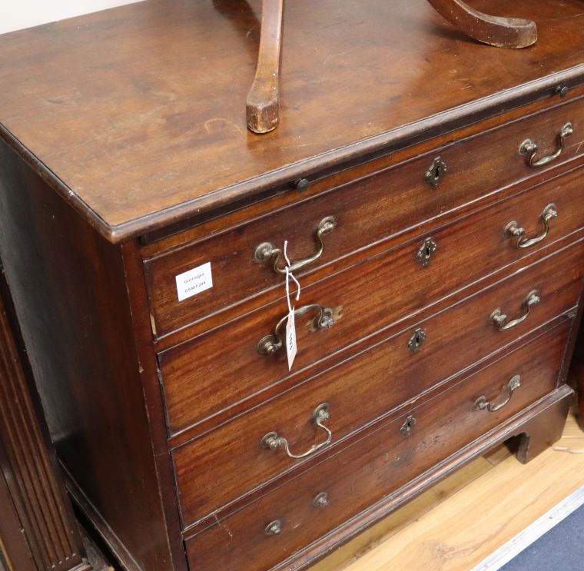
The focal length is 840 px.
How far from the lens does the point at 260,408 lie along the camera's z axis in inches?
46.5

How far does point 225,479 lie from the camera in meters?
1.21

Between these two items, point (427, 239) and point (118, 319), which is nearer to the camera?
point (118, 319)

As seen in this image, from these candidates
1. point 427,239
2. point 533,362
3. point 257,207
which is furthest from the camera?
point 533,362

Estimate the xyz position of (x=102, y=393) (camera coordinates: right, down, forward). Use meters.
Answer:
(-0.27, 0.15, 1.19)

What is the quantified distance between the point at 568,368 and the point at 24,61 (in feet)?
3.90

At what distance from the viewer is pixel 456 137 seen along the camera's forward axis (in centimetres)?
114

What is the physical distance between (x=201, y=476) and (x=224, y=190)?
0.45m

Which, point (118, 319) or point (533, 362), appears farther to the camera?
point (533, 362)

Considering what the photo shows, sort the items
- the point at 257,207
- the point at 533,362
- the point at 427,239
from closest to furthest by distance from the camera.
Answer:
the point at 257,207
the point at 427,239
the point at 533,362

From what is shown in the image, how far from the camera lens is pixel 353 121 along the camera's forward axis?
1049 millimetres

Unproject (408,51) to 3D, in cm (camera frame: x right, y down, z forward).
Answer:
(17, -34, 122)

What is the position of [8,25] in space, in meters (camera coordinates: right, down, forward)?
(-0.43, -0.39, 1.30)

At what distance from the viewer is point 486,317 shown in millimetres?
1423

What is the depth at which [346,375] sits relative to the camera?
1.27 metres

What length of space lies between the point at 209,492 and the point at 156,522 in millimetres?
98

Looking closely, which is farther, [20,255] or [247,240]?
[20,255]

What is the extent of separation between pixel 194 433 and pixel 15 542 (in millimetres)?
448

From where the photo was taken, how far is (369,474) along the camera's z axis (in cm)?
146

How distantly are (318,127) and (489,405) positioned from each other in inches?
30.0

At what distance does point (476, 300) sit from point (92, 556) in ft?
2.65

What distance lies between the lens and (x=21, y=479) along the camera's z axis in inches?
51.2

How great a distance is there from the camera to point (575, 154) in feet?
4.37
